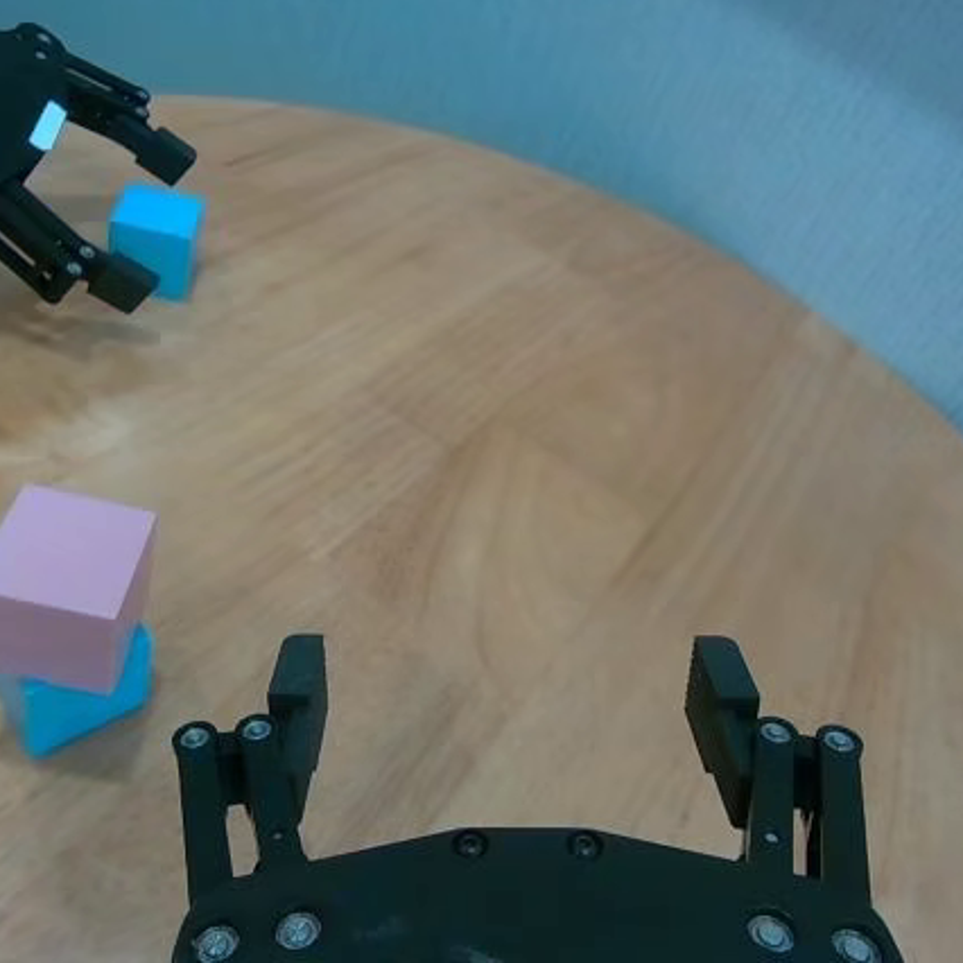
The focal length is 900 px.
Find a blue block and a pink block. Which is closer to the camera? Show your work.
Blue block: pixel (157, 222), depth ≈ 33.8 cm
Pink block: pixel (59, 579), depth ≈ 18.3 cm
Depths: 18.3 < 33.8
Closer to the camera: pink block
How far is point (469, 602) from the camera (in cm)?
28.8
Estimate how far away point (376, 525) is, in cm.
30.0
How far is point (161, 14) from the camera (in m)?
0.94
